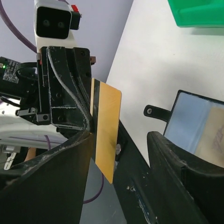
**Question:** Is the fingertip distance to the gold card @ (106, 130) shorter than 4cm? (yes/no)
**Answer:** yes

